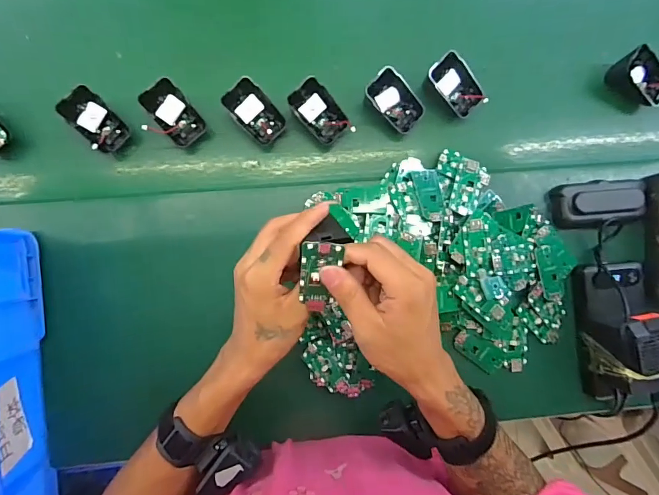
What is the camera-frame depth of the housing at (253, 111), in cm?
45.9
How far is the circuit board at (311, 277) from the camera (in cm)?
32.4
